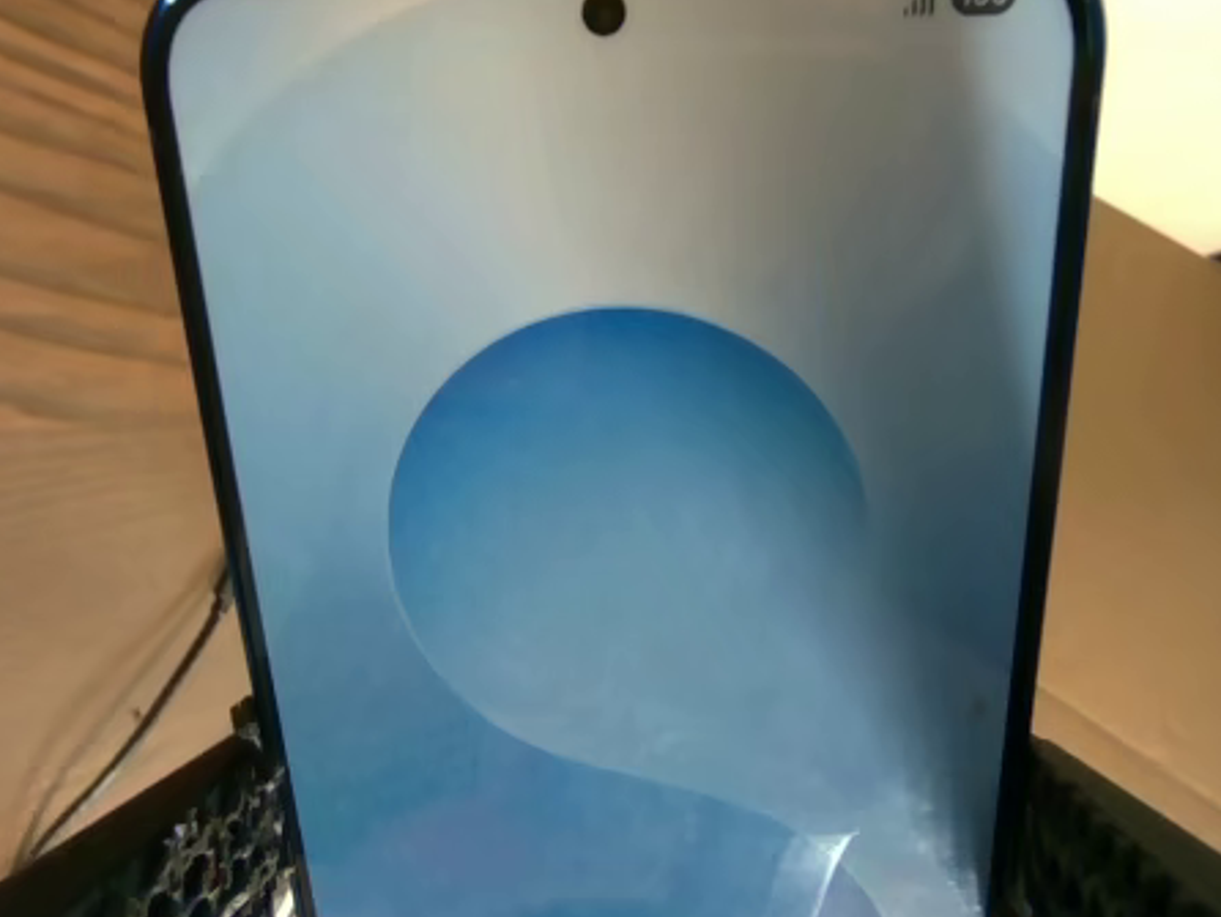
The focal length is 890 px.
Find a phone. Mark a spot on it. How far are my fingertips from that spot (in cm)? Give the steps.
Where the fingertips would meet: at (638, 786), depth ≈ 9.5 cm
Phone: at (631, 236), depth ≈ 7.5 cm
Ahead = object depth − fingertip depth = 7.5 − 9.5 = -2.0 cm
Right of the fingertips ≈ 0.0 cm
Down from the fingertips ≈ -5.4 cm
Distance = √(ahead² + right² + down²) = √((-2.0)² + 0.0² + (-5.4)²) = 5.8 cm
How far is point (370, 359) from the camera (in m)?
0.079
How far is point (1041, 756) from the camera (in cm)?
8.6
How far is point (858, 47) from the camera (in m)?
0.070
